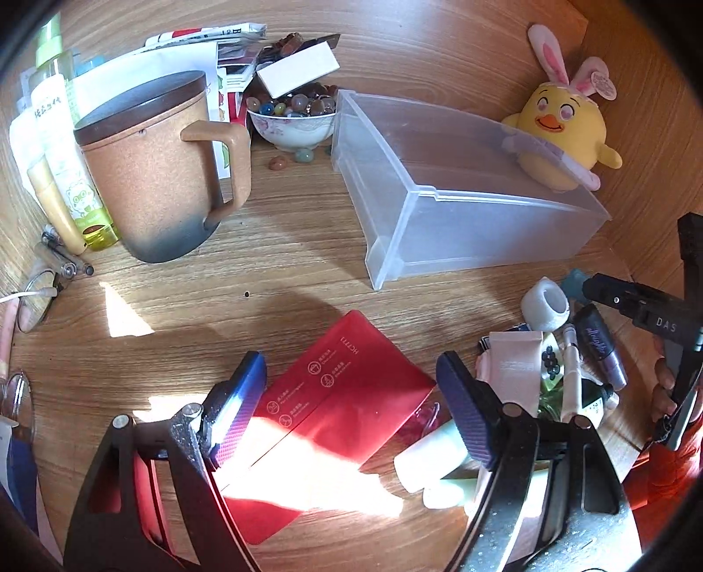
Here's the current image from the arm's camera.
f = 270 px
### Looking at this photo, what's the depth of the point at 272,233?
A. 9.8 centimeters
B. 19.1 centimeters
B

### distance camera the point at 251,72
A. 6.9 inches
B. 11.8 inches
A

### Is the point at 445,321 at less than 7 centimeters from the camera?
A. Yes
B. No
B

